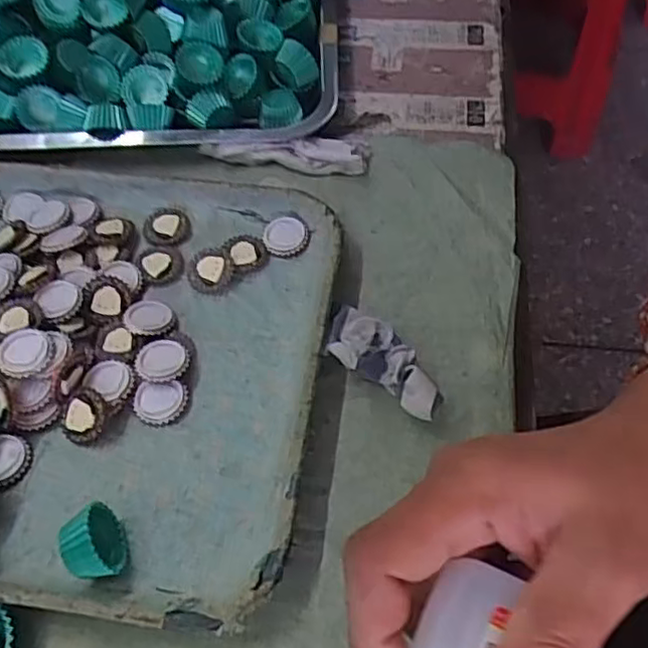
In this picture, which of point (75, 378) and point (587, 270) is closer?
point (75, 378)

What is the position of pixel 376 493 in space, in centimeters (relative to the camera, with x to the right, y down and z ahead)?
(2.6, 8.3, 33.2)

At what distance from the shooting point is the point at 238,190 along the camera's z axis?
1.394 feet

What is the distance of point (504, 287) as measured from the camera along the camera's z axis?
403 mm

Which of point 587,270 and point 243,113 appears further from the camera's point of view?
point 587,270

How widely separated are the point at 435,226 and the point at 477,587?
0.259 m

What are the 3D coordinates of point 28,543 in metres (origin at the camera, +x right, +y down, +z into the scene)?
(-0.139, 0.103, 0.316)

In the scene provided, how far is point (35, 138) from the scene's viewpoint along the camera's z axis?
45.5 centimetres

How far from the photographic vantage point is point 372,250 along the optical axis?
0.419 meters

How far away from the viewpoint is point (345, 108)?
0.500 meters

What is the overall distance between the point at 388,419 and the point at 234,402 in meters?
0.082

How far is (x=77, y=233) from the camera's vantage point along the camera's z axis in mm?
401

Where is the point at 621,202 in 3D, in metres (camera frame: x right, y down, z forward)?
(0.643, -0.262, 1.458)

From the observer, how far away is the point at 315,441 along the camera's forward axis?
1.139 feet

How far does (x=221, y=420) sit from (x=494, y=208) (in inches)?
8.78

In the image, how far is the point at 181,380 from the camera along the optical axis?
35.8 cm

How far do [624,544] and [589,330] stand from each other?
3.798 feet

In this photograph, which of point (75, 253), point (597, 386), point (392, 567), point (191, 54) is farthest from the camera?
point (597, 386)

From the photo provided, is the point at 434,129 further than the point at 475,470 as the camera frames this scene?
Yes

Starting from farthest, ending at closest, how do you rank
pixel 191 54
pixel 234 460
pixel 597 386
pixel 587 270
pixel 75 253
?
pixel 587 270 > pixel 597 386 > pixel 191 54 > pixel 75 253 > pixel 234 460

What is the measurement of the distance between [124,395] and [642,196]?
1410 millimetres

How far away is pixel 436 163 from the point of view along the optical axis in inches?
18.07

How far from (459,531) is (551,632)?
0.037 metres
